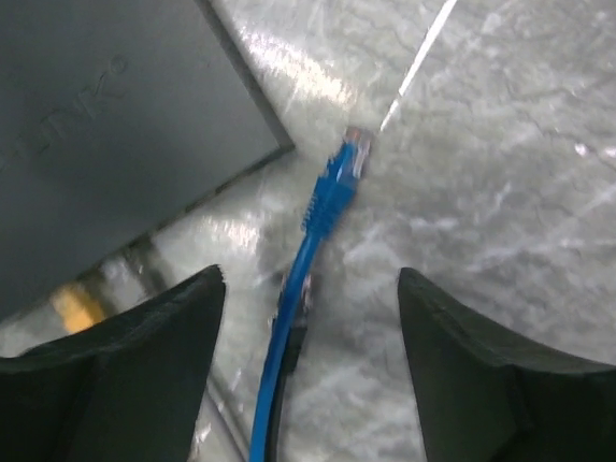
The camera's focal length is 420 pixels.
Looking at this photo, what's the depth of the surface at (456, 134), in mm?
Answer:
Around 157 mm.
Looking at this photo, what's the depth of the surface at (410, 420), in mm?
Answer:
Around 181 mm.
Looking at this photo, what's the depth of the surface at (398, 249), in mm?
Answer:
Around 169 mm.
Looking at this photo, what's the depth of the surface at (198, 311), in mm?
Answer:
Around 122 mm.
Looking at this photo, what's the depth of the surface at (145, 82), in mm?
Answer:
Around 146 mm.
